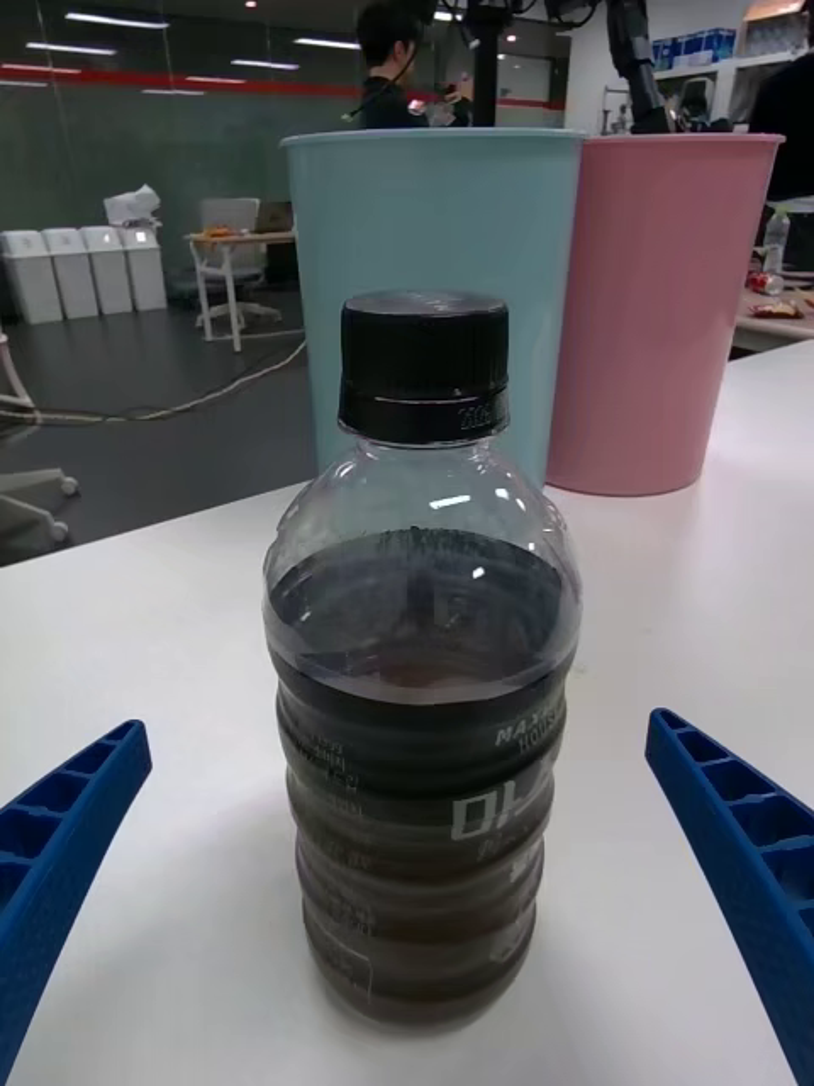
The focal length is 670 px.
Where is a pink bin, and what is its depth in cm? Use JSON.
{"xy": [660, 255], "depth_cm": 39.3}
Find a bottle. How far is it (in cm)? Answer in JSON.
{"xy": [423, 632], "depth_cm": 11.7}
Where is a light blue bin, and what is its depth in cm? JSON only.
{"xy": [504, 212], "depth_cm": 31.1}
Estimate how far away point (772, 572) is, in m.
0.377
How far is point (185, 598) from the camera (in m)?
0.368
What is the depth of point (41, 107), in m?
5.387
